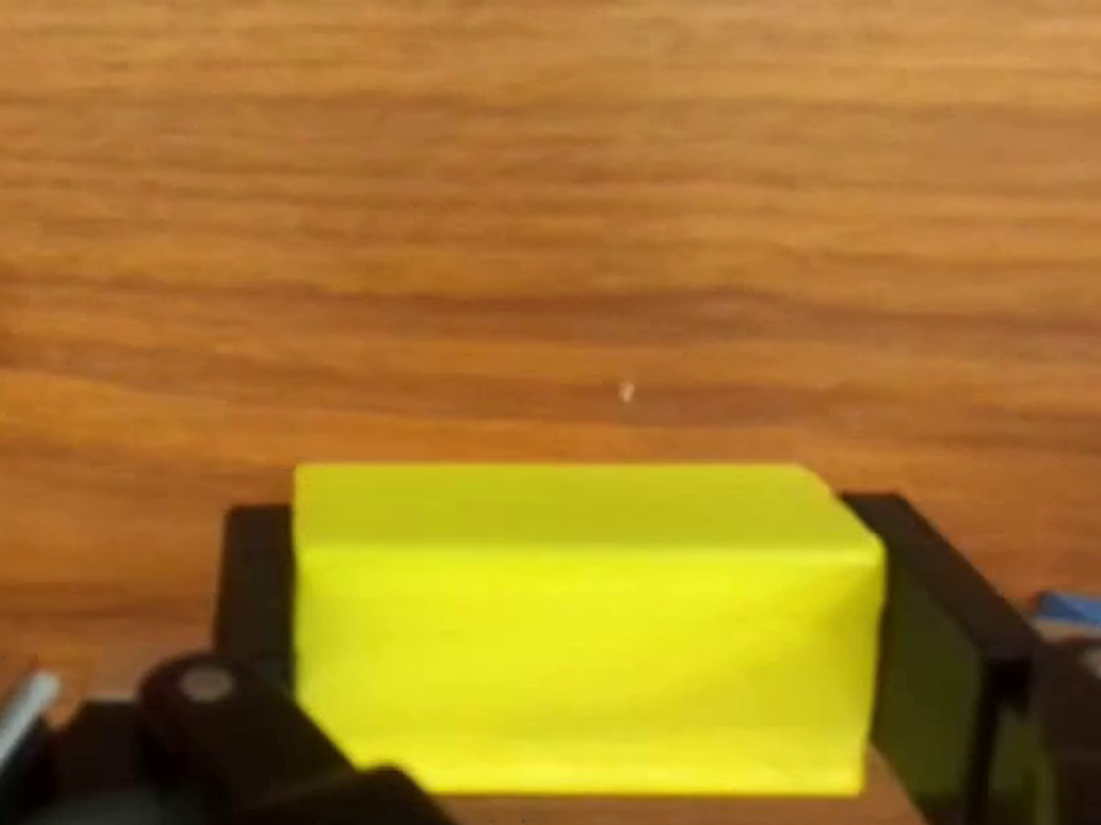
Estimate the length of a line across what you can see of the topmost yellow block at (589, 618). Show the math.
Real span: about 3.8 cm
Endpoints: (588, 796), (590, 466)
Span in pixels = sqrt((590 - 588)^2 + (796 - 466)^2) = 330 px
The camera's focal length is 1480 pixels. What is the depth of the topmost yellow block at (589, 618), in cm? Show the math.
Depth = focal length * real span / span in pixels = 1480 * 3.8 / 330 = 17.0 cm
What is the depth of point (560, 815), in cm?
23.1
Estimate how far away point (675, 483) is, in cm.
17.3
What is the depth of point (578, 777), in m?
0.159
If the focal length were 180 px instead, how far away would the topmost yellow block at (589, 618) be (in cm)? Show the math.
Depth = focal length * real span / span in pixels = 180 * 3.8 / 330 = 2.1 cm
